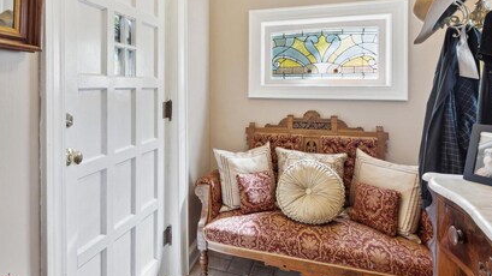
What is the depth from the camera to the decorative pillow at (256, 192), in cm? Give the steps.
Edge pixels: (256, 172), (256, 212)
Physical size across the view: about 28.2 cm
Size in the image = 212 - 172 = 40 px
Focal length: about 300 px
Distance = focal length * physical size / size in the image = 300 * 28.2 / 40 = 211.5 cm
